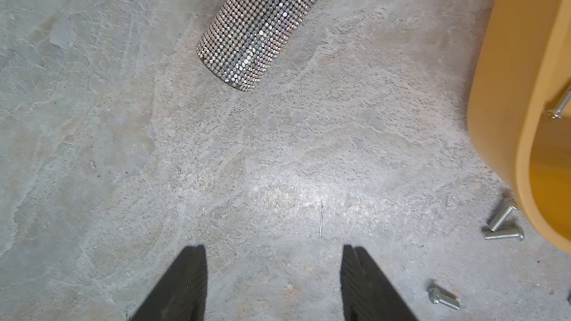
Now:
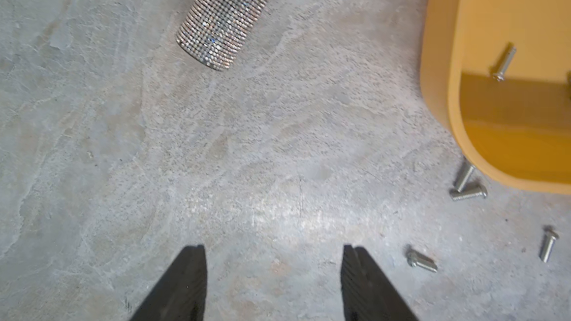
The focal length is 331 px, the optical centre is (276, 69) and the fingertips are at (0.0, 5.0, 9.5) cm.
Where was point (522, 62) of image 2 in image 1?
out of view
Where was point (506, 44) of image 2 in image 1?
[568, 78]
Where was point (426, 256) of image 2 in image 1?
[449, 291]
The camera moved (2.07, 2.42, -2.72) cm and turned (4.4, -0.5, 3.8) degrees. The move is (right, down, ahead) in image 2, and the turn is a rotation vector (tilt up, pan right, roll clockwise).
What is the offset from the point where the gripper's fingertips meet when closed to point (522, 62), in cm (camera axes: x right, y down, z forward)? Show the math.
Same point in image 1: out of view, so can't triangulate
Depth by eye ≈ 22.2 cm
Right of the camera = (x − centre x) × depth ÷ focal length = (522 − 276) × 22.2 ÷ 331 = 16.5 cm
Down from the camera = (y − centre y) × depth ÷ focal length = (62 − 69) × 22.2 ÷ 331 = -0.5 cm
Offset = (right, down, depth) − fingertips = (16.5, -0.5, 22.2) − (0.0, 5.0, 9.5) = (16.5, -5.5, 12.7) cm
Would closing now pinch that exact spot? no
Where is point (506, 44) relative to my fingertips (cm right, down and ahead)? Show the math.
Same point in image 1: (568, 78)
Lens distortion: small
Without the rotation = (568, 78) rotated by (-4.4, 0.5, -3.8) degrees = (575, 84)
Disparity in x = 575 − 506 = 69 px
Pixels from centre = 575 − 276 = 299 px
Depth = (focal length × move right − pixels from centre × move ahead) ÷ disparity = (331 × 2.07 − 299 × (-2.72)) ÷ 69 = (685.17 − (-813.28)) ÷ 69 = 1498.45 ÷ 69 = 21.7 cm
Right of the camera = (x − centre x) × depth ÷ focal length = (506 − 276) × 21.7 ÷ 331 = 15.1 cm
Down from the camera = (y − centre y) × depth ÷ focal length = (44 − 69) × 21.7 ÷ 331 = -1.6 cm
Offset = (right, down, depth) − fingertips = (15.1, -1.6, 21.7) − (0.0, 5.0, 9.5) = (15.1, -6.6, 12.2) cm
Would closing now pinch that exact spot? no
